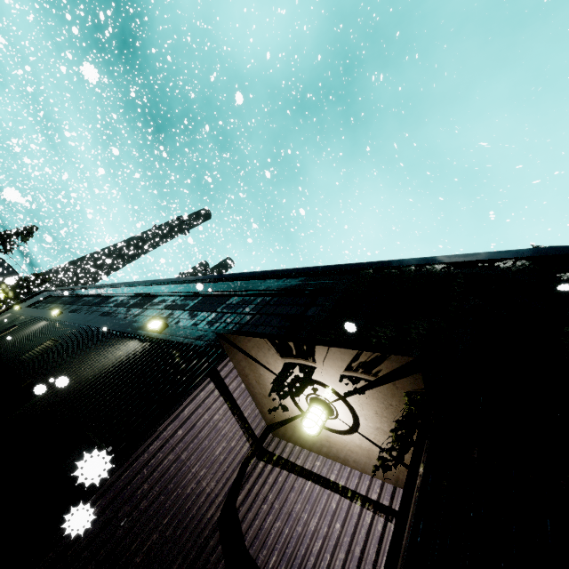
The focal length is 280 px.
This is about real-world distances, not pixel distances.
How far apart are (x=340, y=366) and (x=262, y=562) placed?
2.94 metres

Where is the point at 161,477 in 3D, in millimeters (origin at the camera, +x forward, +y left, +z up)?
(3775, 1634, -2566)

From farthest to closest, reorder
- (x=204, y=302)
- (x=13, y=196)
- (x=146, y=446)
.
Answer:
(x=204, y=302)
(x=146, y=446)
(x=13, y=196)

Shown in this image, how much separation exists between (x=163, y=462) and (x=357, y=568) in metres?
2.72

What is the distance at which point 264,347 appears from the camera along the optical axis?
3.94m

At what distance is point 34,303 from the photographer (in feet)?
61.6

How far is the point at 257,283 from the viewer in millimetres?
7227

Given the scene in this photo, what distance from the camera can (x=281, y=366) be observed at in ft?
13.0

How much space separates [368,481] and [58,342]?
9491 millimetres

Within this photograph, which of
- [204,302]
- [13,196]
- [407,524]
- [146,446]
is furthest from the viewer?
[204,302]

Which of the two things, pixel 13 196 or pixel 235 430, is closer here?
pixel 13 196

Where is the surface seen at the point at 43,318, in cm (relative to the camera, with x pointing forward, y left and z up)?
(1300, 1103, -156)

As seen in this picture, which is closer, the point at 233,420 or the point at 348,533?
the point at 348,533

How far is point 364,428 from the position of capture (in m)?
3.67

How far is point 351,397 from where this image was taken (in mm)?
3471

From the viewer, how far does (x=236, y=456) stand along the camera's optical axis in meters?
4.78

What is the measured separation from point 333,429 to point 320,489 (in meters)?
1.05

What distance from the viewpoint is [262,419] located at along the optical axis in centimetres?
528

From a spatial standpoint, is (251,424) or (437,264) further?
(251,424)

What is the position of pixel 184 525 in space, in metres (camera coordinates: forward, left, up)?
(4.01, 1.41, -3.40)

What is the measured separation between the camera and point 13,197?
3045mm

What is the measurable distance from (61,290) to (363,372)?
22502 millimetres

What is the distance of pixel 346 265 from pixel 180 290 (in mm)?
5707
